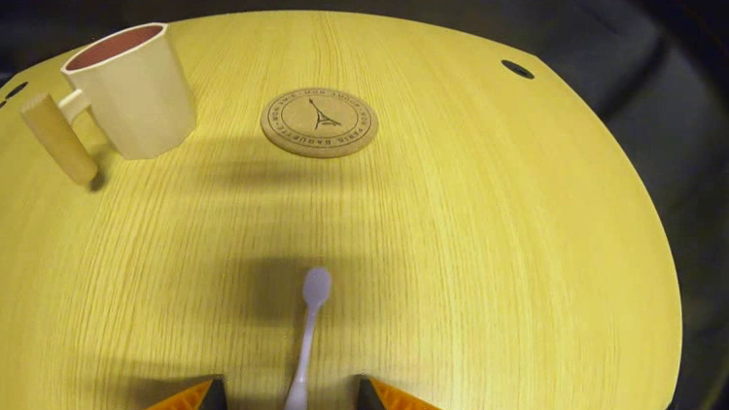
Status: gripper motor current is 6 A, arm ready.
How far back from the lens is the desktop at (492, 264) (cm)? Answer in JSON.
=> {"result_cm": 19.0}
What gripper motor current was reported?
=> The reported gripper motor current is 6 A.
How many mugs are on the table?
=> Just one.
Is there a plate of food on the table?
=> No, there isn't.
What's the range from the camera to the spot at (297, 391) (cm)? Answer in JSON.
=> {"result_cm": 12.1}
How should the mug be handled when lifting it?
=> Keep it upright and grip it firmly.
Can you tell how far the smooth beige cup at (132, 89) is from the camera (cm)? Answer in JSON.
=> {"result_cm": 13.4}
